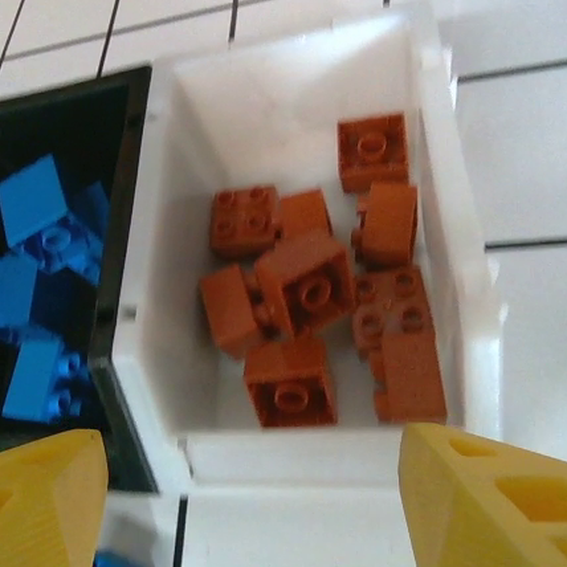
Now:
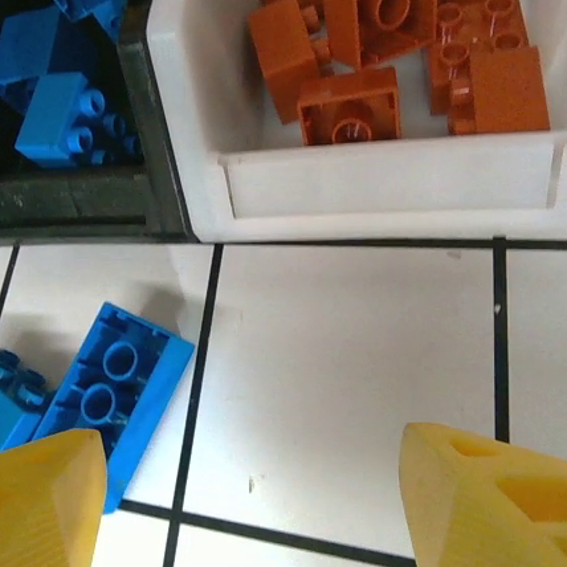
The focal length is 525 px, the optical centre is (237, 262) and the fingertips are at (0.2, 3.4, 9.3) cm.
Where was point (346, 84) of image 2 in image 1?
[282, 360]
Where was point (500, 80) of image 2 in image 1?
[405, 360]
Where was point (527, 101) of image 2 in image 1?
[428, 383]
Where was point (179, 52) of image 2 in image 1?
[139, 369]
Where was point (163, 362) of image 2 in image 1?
out of view
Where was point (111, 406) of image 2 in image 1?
out of view
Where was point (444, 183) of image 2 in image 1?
[365, 463]
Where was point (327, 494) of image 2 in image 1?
out of view
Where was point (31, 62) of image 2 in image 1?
[13, 311]
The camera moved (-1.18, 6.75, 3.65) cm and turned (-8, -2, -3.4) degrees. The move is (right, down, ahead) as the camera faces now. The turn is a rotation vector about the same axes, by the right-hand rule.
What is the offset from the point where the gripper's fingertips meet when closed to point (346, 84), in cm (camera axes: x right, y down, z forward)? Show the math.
In image 1: (282, 360)
Lens distortion: small
Corrected for the turn = (282, 360) rotated by (8, 2, 3.4) degrees = (296, 289)
Shift in y = 289 − 84 = 205 px
Pixels from centre = 289 − 262 = 27 px
Depth = (focal length × move down − pixels from centre × move ahead) ÷ shift = (525 × 6.75 − 27 × 3.65) ÷ 205 = (3543.75 − 98.55) ÷ 205 = 3445.2 ÷ 205 = 16.8 cm
Right of the camera = (x − centre x) × depth ÷ focal length = (346 − 237) × 16.8 ÷ 525 = 3.5 cm
Down from the camera = (y − centre y) × depth ÷ focal length = (84 − 262) × 16.8 ÷ 525 = -5.7 cm
Offset = (right, down, depth) − fingertips = (3.5, -5.7, 16.8) − (0.2, 3.4, 9.3) = (3.3, -9.1, 7.5) cm
Between the fingers? no
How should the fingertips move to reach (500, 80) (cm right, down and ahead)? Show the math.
In image 1: (405, 360)
Lens distortion: small
Corrected for the turn = (405, 360) rotated by (8, 2, 3.4) degrees = (418, 297)
Shift in y = 297 − 80 = 217 px
Pixels from centre = 297 − 262 = 35 px
Depth = (focal length × move down − pixels from centre × move ahead) ÷ shift = (525 × 6.75 − 35 × 3.65) ÷ 217 = (3543.75 − 127.75) ÷ 217 = 3416 ÷ 217 = 15.7 cm
Right of the camera = (x − centre x) × depth ÷ focal length = (500 − 237) × 15.7 ÷ 525 = 7.9 cm
Down from the camera = (y − centre y) × depth ÷ focal length = (80 − 262) × 15.7 ÷ 525 = -5.4 cm
Offset = (right, down, depth) − fingertips = (7.9, -5.4, 15.7) − (0.2, 3.4, 9.3) = (7.7, -8.8, 6.4) cm
Between the fingers? no
